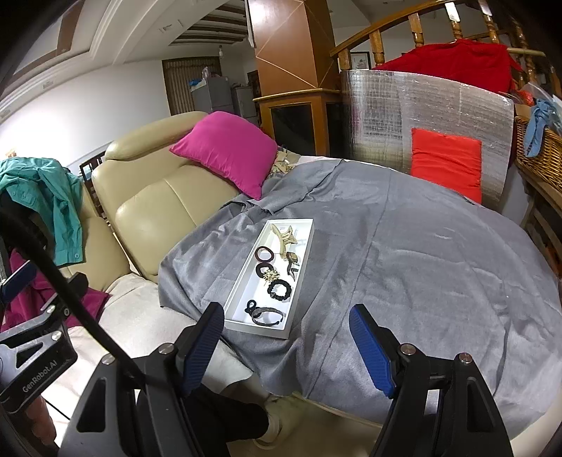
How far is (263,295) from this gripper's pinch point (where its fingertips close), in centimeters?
34.1

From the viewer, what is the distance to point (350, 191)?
0.79 metres

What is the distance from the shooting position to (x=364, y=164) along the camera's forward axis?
33.74 inches

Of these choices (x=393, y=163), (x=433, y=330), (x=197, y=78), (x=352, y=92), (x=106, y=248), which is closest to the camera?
(x=433, y=330)

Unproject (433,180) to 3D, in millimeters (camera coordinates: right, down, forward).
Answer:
(698, -308, 792)

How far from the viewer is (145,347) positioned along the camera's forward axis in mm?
368

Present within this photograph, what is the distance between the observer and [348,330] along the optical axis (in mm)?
360

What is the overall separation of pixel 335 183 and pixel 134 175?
31.56 inches

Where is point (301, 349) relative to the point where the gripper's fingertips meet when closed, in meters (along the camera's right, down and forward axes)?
(0.031, 0.148, 0.226)

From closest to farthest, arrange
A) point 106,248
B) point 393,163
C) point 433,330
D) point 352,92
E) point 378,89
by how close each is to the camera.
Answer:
point 433,330 → point 106,248 → point 378,89 → point 352,92 → point 393,163

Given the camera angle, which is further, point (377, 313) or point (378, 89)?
point (378, 89)

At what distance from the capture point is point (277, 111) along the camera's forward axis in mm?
1075

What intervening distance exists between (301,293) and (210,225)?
0.42 meters

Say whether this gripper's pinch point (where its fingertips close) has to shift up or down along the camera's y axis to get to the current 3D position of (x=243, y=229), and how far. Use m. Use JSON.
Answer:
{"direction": "up", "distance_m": 0.092}

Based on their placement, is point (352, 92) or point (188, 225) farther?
point (352, 92)

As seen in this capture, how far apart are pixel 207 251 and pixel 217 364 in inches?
13.33

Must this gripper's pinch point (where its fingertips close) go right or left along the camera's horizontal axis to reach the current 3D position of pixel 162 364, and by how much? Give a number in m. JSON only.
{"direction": "left", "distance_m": 0.049}

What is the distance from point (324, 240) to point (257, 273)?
7.88 inches

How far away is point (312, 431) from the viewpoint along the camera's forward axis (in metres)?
0.46

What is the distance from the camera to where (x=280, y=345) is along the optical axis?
0.38m

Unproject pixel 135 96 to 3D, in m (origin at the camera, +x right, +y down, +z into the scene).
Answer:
(-2.853, -2.870, 2.604)

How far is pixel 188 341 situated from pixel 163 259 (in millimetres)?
618

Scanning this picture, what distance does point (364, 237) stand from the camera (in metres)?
0.57

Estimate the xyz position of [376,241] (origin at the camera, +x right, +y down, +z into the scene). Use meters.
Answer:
(0.253, -0.015, 0.553)

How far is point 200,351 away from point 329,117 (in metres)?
1.23

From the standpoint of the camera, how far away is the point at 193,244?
658 millimetres

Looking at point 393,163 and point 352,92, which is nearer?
point 352,92
